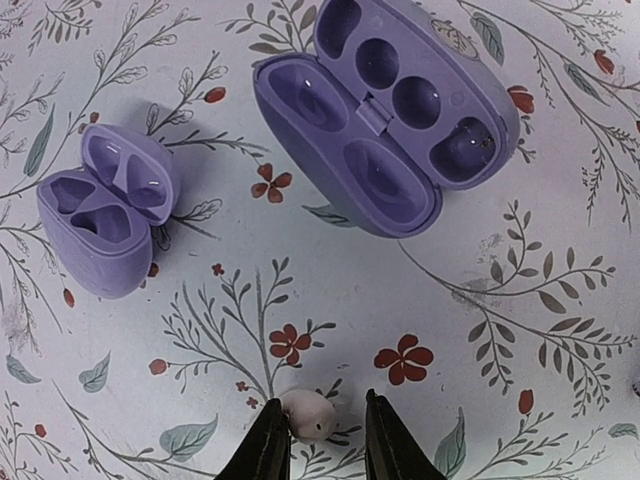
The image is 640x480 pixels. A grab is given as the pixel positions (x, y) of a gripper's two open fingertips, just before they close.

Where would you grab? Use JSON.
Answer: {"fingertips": [[111, 324], [144, 103]]}

